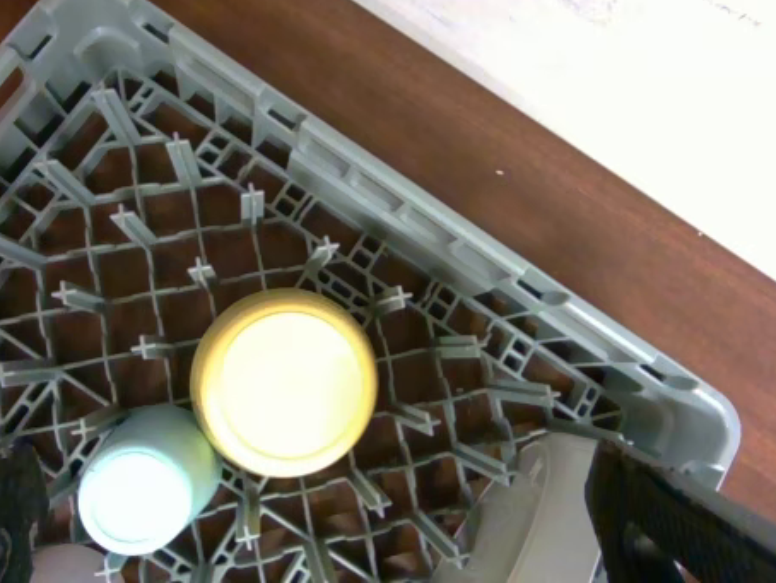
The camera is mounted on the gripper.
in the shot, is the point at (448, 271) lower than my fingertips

No.

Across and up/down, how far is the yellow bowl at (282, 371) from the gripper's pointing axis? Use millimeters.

Left by 21 millimetres, down by 113 millimetres.

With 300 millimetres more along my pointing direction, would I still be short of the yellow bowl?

No.

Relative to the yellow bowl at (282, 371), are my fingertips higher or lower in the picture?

Lower.

